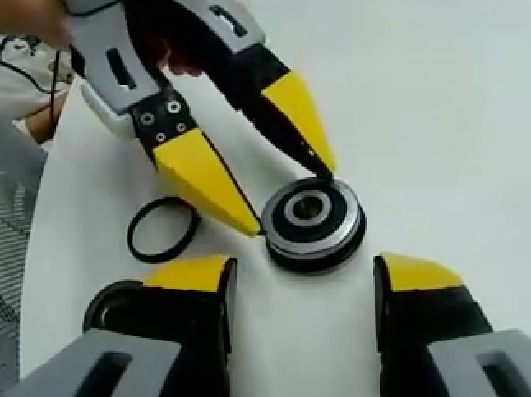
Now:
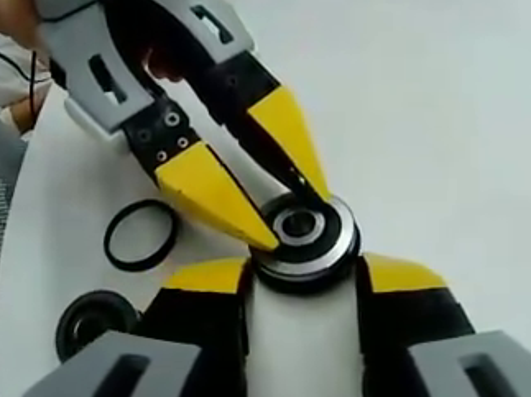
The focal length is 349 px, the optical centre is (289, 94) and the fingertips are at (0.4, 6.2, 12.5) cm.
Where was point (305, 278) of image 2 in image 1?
[312, 256]
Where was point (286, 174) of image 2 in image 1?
[298, 149]
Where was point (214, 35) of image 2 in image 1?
[230, 30]
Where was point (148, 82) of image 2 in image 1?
[157, 74]
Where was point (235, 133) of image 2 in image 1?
[250, 117]
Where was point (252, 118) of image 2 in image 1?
[266, 99]
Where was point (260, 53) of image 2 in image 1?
[271, 44]
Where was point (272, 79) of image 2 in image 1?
[283, 66]
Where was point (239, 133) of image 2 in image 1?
[253, 116]
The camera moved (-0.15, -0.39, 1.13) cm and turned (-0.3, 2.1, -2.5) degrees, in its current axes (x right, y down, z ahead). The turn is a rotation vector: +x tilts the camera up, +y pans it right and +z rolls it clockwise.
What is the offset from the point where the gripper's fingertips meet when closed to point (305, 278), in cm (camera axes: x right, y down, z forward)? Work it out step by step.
Match in image 1: (312, 256)
Lens distortion: too large to triangulate
Estimated depth ≈ 11.0 cm
Right of the camera ≈ 0.6 cm
Down from the camera ≈ 6.5 cm
Offset = (right, down, depth) − fingertips = (0.6, 6.5, 11.0) − (0.4, 6.2, 12.5) = (0.2, 0.3, -1.5) cm
Would the fingertips close on that exact spot? yes
